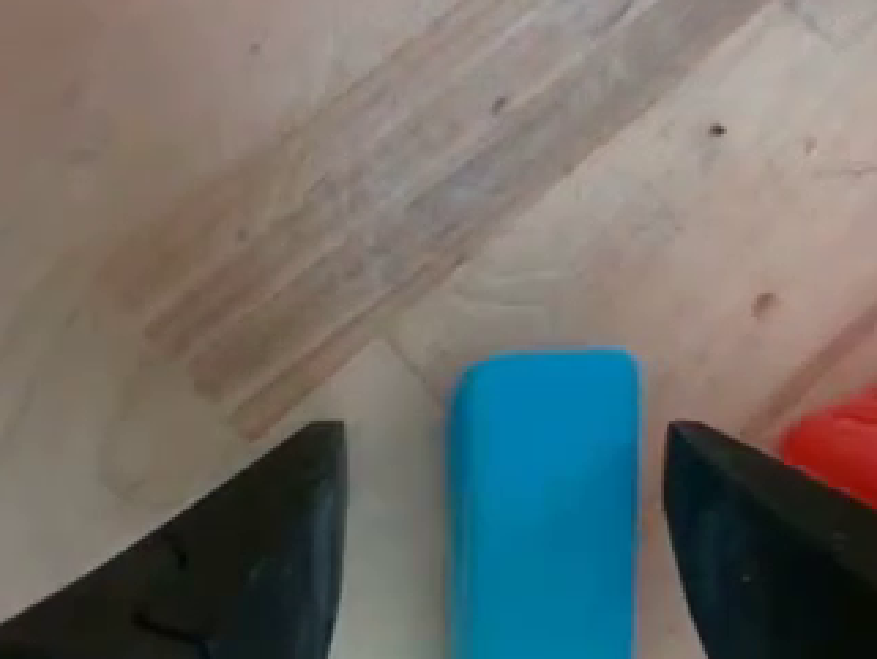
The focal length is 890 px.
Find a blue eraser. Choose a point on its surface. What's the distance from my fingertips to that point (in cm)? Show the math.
Where the fingertips would meet: at (505, 454), depth ≈ 10.9 cm
Blue eraser: at (542, 414), depth ≈ 10.0 cm
Ahead = object depth - fingertip depth = 10.0 - 10.9 = -0.9 cm
Right of the fingertips ≈ 0.3 cm
Down from the fingertips ≈ -0.6 cm
Straight-line distance = sqrt(ahead^2 + right^2 + down^2) = sqrt((-0.9)^2 + 0.3^2 + (-0.6)^2) = 1.1 cm
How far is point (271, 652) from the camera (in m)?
0.07
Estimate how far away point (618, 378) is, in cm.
10.2
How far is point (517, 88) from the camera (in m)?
0.10
